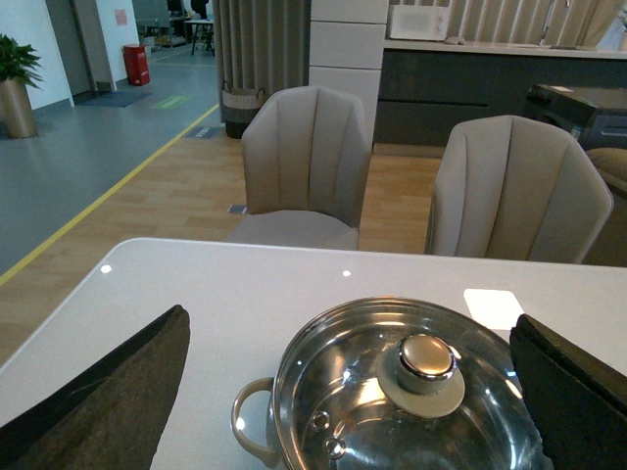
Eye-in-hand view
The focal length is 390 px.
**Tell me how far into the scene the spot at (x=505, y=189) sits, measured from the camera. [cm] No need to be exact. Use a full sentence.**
The camera is separated from the spot at (x=505, y=189) by 114 centimetres.

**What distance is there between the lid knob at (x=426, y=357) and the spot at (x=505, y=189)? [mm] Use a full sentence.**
From the lid knob at (x=426, y=357) to the spot at (x=505, y=189) it is 1000 millimetres.

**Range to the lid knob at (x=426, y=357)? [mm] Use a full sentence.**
The estimated depth of the lid knob at (x=426, y=357) from the camera is 299 millimetres.

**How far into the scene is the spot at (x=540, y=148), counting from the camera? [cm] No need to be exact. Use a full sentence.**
The camera sees the spot at (x=540, y=148) at a depth of 110 centimetres.

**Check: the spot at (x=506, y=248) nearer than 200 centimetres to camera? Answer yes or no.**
yes

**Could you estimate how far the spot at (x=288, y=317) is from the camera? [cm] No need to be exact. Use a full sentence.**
Looking through the camera, the spot at (x=288, y=317) is about 62 centimetres away.

